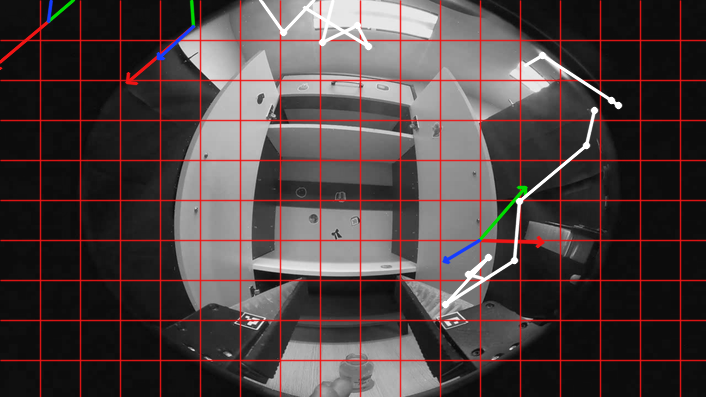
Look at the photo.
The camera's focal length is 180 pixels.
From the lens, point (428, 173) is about 415 millimetres away.
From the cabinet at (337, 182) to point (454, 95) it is 526 millimetres.
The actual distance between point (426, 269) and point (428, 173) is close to 271 millimetres.
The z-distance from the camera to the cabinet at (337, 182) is 678 millimetres.
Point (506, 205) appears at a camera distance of 803 millimetres.
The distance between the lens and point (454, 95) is 271 millimetres.
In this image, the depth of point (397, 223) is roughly 629 millimetres.
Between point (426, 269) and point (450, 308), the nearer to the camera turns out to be point (450, 308).
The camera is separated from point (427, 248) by 402 millimetres.
